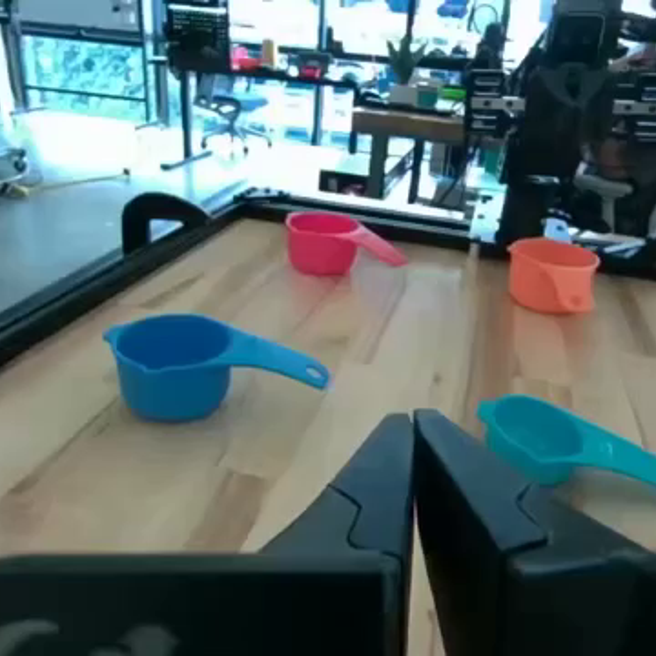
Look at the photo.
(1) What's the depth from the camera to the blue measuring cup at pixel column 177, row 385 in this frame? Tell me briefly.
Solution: About 364 millimetres from the camera.
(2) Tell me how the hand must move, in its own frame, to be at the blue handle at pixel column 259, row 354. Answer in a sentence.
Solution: In the gripper frame, the offset from the fingertips to the blue handle at pixel column 259, row 354 is 72 millimetres left, 85 millimetres down and 254 millimetres forward.
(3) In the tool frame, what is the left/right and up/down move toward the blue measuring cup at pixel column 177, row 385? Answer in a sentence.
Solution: To center the blue measuring cup at pixel column 177, row 385 on the tool axis, the gripper moves 120 millimetres left and 98 millimetres down.
